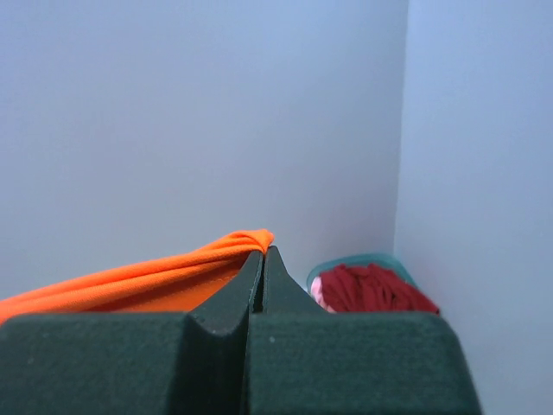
the dark red t-shirt at (371, 290) vs point (294, 19) closest - Point (294, 19)
depth to point (308, 217) - 82 centimetres
depth order point (98, 33) vs point (394, 232) - farther - Point (394, 232)
more distant of point (33, 290) / point (449, 41) - Point (33, 290)
